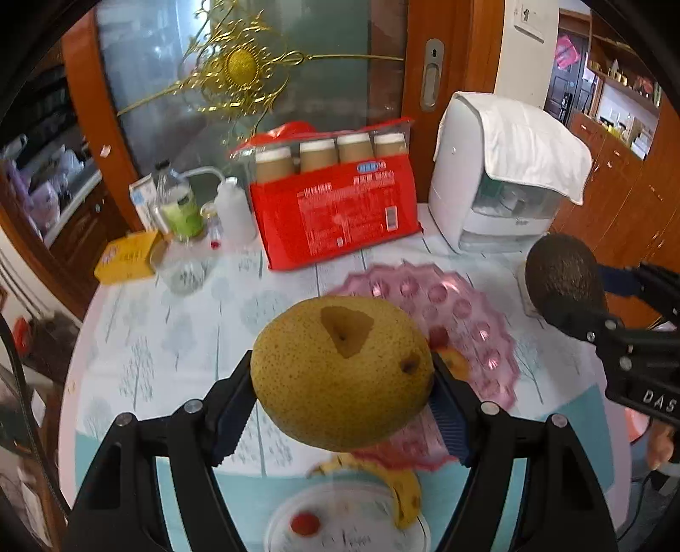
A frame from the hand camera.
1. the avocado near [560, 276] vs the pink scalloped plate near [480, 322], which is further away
the pink scalloped plate
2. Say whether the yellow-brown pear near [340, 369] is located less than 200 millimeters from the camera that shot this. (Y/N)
Y
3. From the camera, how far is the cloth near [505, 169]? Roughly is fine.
281 millimeters
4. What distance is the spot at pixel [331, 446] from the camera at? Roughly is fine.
83 millimeters
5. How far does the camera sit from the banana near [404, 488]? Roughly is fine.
224 millimeters
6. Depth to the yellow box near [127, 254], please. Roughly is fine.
431 millimeters
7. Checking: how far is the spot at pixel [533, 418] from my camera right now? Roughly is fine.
275 millimeters
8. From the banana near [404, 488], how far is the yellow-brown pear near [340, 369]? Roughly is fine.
257 millimeters
